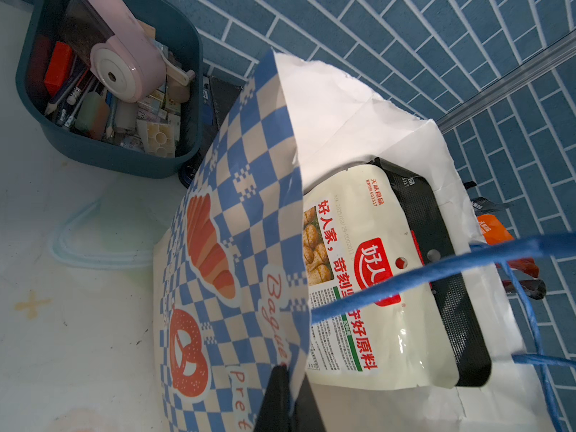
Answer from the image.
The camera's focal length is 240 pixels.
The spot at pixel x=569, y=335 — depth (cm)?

The depth is 50.7 centimetres.

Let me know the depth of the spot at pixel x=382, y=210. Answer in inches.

Somewhere near 7.8 inches.

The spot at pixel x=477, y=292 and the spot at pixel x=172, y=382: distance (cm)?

Straight line: 24.2 centimetres.

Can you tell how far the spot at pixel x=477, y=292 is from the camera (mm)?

Depth: 172 millimetres.

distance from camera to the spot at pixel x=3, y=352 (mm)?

Somewhere near 205 millimetres.

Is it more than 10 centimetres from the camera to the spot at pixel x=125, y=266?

yes

